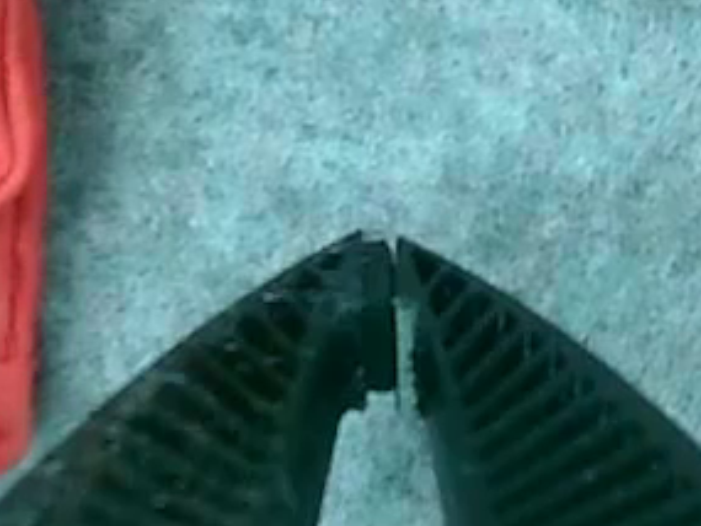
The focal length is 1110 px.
Operator: Please tell me the depth of point (623, 416) as seen from the camera. In inches, please. Leave out the unit.
Robot: 4.1
Operator: What's the spatial distance between point (623, 416) and point (402, 436)? In inches, please. Leave out the unit.
Robot: 2.4
Operator: What's the difference between how far point (471, 131) is and how far point (97, 492) is from the camera? In inches, please. Leave out the unit.
Robot: 2.4
Operator: camera to point (402, 436) distance pls
In inches, please. Leave out the unit.
Robot: 6.3
Operator: How far off is point (97, 492) from point (387, 360)? In inches, please. Leave out the unit.
Robot: 1.7
Operator: what depth is point (387, 360) at
In inches, please. Leave out the unit.
Robot: 5.1
